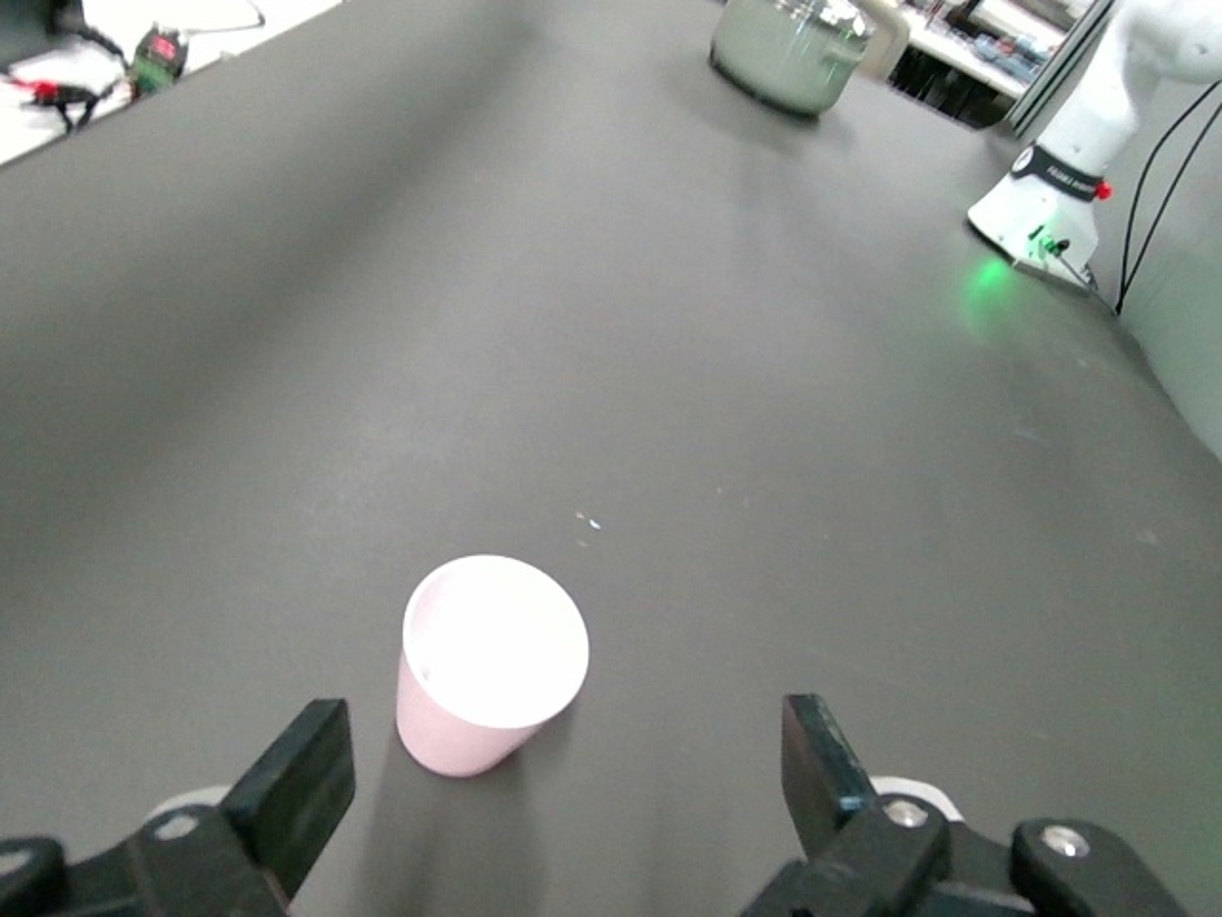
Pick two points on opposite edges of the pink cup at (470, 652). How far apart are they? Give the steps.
True size ≈ 7.3 cm
Edges: (416, 587), (536, 731)
Size in the image = √((536 - 416)² + (731 - 587)²) = 187 px
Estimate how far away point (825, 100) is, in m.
1.225
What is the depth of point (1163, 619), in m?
0.635
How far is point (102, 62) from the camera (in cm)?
58.7
